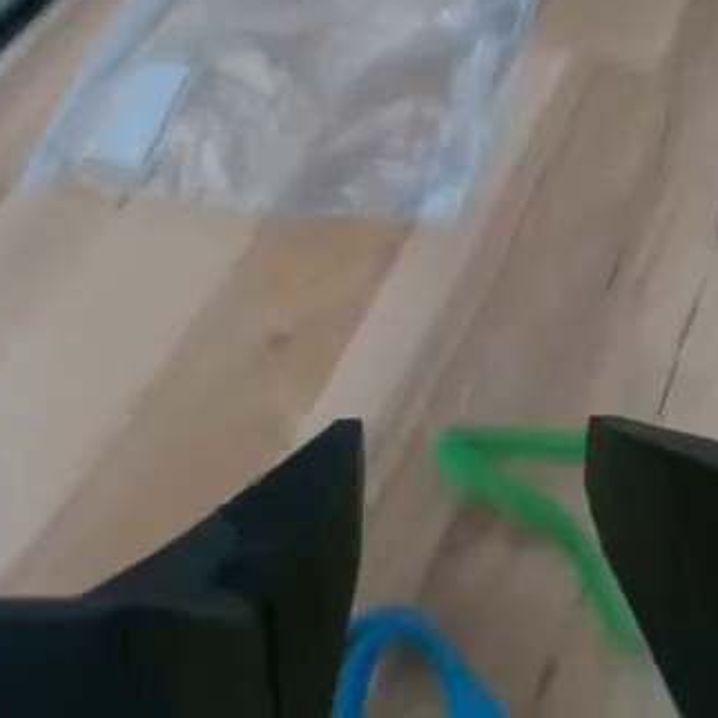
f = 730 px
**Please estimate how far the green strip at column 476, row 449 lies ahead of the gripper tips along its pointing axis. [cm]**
The green strip at column 476, row 449 is 5.3 cm ahead.

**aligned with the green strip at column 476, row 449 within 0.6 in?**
No

